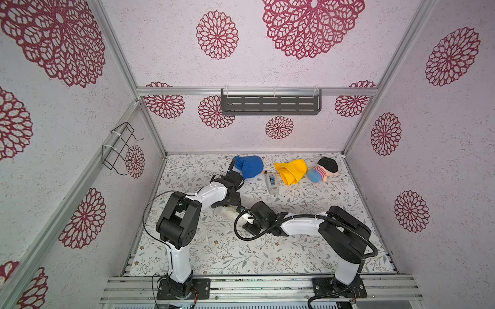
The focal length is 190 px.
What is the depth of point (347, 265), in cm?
56.0
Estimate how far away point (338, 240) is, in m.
0.48
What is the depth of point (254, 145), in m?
1.26
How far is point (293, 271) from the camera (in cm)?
80.0
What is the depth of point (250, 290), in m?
0.77
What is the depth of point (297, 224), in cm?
60.3
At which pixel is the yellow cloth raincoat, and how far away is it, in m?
(291, 171), 1.045 m
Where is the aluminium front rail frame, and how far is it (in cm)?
(225, 289), 77.2 cm
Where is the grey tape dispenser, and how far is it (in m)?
(272, 178), 1.050 m
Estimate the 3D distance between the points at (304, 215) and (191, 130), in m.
0.84
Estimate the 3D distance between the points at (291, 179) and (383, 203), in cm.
46.1
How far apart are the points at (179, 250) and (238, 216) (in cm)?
28.8
